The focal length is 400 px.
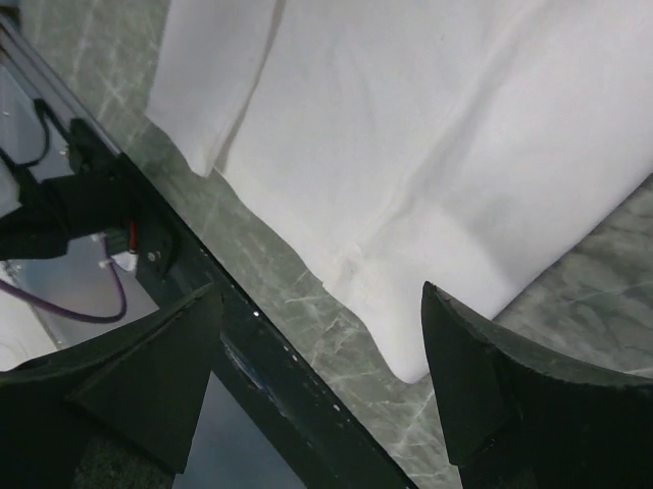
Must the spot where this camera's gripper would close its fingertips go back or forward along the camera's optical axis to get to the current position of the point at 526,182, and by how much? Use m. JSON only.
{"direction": "forward", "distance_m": 0.040}

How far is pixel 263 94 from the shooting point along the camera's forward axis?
0.273m

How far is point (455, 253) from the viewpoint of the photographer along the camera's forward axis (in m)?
0.224

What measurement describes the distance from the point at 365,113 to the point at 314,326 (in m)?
0.166

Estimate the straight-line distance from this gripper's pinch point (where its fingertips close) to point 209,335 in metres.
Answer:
0.042

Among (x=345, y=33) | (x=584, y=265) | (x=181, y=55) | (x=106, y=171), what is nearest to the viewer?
(x=584, y=265)

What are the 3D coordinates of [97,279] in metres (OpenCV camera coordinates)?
(-0.328, 0.052, 0.550)

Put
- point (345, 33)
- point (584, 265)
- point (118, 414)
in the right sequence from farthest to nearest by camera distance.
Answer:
point (345, 33)
point (584, 265)
point (118, 414)

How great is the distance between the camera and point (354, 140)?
0.241 metres

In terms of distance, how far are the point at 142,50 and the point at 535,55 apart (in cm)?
31.6

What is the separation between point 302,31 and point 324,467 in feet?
1.140

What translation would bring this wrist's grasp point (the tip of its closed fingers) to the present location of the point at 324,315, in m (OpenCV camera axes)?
(-0.002, 0.037, 0.154)

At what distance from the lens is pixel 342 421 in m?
0.326

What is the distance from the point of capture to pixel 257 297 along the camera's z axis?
0.347 m

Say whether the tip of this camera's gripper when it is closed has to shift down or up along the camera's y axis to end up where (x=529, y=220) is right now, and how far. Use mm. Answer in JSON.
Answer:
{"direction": "up", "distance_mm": 29}

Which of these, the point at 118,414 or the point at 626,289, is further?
the point at 626,289

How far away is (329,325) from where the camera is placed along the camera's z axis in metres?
0.303

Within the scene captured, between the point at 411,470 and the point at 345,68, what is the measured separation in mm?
282

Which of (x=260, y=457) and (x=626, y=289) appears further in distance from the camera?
(x=260, y=457)

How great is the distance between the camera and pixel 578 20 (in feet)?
0.514

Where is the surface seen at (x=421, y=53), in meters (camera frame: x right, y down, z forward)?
(0.044, -0.095, 0.201)

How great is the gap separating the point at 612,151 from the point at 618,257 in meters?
0.048

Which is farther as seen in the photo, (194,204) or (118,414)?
(194,204)

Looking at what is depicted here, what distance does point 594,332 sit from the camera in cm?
19.2

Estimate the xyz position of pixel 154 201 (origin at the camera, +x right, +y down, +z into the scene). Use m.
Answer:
(-0.179, -0.041, 0.397)

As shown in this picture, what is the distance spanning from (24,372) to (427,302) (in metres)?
0.109

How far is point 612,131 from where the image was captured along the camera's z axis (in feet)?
0.528
